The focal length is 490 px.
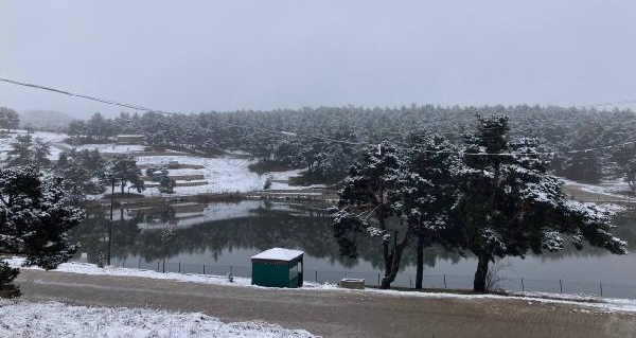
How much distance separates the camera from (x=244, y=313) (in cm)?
1862

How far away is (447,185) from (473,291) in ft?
21.4

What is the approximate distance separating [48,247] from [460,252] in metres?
20.7

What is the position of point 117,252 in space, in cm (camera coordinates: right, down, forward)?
(-1890, 788, 4653)

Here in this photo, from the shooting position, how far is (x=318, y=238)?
53.0m

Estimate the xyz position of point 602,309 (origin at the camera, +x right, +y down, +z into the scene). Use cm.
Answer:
(1103, 546, 1917)

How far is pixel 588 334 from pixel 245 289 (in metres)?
14.2

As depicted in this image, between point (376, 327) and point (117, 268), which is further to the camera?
point (117, 268)

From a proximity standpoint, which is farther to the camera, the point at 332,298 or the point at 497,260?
the point at 497,260

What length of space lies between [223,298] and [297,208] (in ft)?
189

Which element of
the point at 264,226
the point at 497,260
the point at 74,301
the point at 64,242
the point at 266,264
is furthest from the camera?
the point at 264,226

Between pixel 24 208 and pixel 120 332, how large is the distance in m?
4.90

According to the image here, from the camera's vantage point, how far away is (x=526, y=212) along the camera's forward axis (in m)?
24.2

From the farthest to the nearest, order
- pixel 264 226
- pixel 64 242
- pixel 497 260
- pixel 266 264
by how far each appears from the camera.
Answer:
1. pixel 264 226
2. pixel 497 260
3. pixel 266 264
4. pixel 64 242

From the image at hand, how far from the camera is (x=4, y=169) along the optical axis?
52.0 ft

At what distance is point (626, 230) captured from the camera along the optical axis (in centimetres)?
5488

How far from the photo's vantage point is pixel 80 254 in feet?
147

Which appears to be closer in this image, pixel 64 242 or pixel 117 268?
pixel 64 242

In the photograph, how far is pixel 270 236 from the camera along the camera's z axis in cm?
5459

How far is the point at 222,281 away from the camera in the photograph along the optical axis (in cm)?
2603

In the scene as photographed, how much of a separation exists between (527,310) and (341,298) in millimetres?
7415

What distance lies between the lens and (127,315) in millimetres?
15617

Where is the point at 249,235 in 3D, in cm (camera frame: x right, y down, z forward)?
(-771, 753, 5578)
